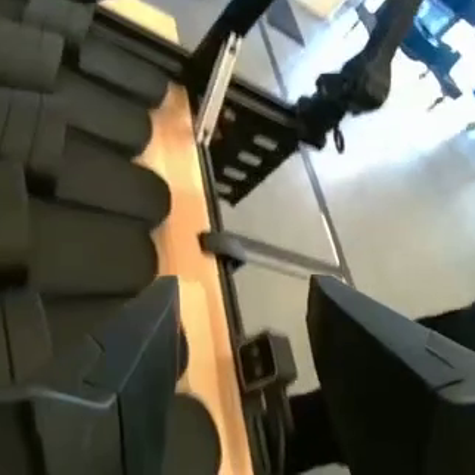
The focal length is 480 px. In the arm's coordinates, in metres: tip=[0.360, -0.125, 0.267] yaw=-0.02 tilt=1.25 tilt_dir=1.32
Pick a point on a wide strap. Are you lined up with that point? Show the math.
Wide strap: at (21, 55)
Going straight down, the gripper lands: below the picture
Gap right in the picture ≈ -0.091 m
Gap up in the picture ≈ 0.369 m
Picture right, in the arm's axes = (cos(yaw), sin(yaw)) = (cos(-0.02), sin(-0.02)) = (1.000, -0.020)
Picture up, in the arm's axes = (-sin(yaw), cos(yaw)) = (0.020, 1.000)
Move = gap right × picture right + gap up × picture up = -0.091 × (1.000, -0.020) + 0.369 × (0.020, 1.000) = (-0.084, 0.371) m
Goal = tip + move = (0.360, -0.125) + (-0.084, 0.371) = (0.276, 0.246) m
Distance to move = √((-0.084)² + 0.371²) = 0.380 m
Lined up (within 0.02 m)? 0.380 ≥ 0.02, so no
